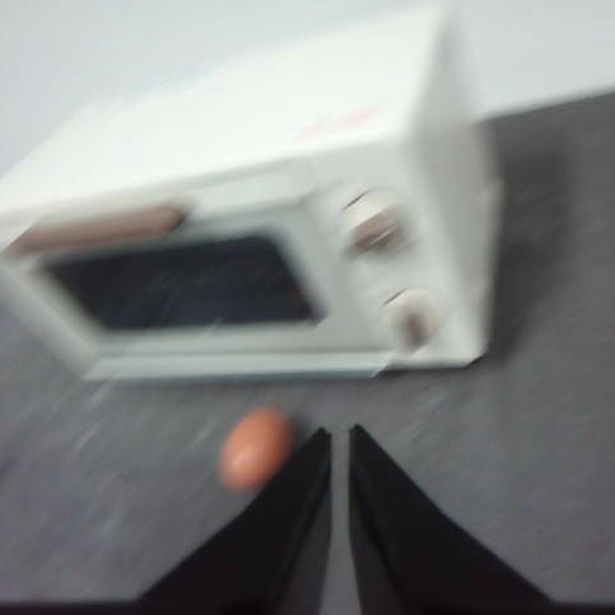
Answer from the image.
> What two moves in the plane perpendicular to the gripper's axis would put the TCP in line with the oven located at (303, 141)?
Left 1.9 cm and up 4.2 cm
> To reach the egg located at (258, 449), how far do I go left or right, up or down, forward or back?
Left 5.3 cm, down 15.9 cm and forward 22.4 cm
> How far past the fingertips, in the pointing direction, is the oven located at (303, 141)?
22.0 cm
